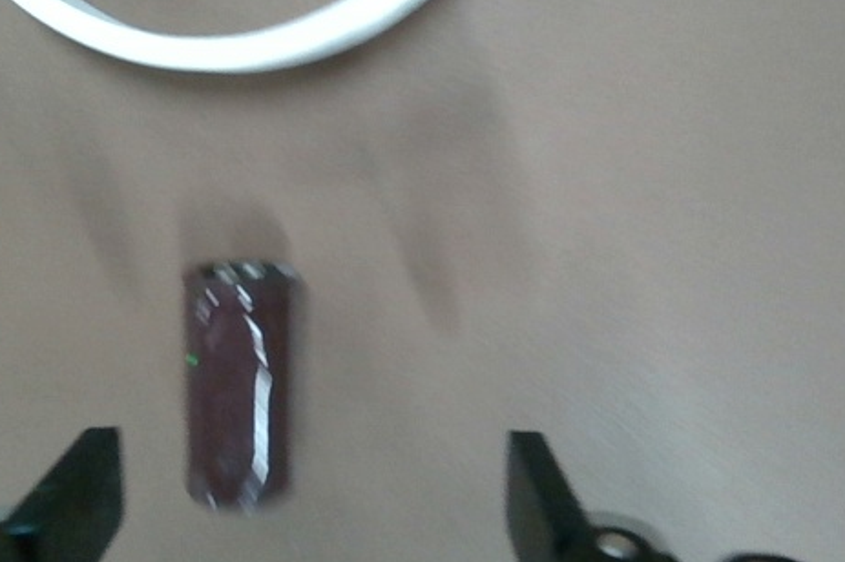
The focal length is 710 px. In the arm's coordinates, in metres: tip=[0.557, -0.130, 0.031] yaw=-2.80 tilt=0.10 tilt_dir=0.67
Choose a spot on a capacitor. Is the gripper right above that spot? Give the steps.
Capacitor: pixel (243, 384)
Going straight down, the gripper lands at: (336, 405)
Gap right in the picture ≈ -0.022 m
Gap up in the picture ≈ 0.014 m
Picture right, in the arm's axes = (cos(yaw), sin(yaw)) = (cos(-2.80), sin(-2.80)) = (-0.942, -0.335)
Picture up, in the arm's axes = (-sin(yaw), cos(yaw)) = (0.335, -0.942)
Move = gap right × picture right + gap up × picture up = -0.022 × (-0.942, -0.335) + 0.014 × (0.335, -0.942) = (0.025, -0.006) m
Goal = tip + move = (0.557, -0.130) + (0.025, -0.006) = (0.582, -0.136) m
Length of the move = √(0.025² + (-0.006)²) = 0.026 m
Lined up (within 0.02 m)? 0.026 ≥ 0.02, so no
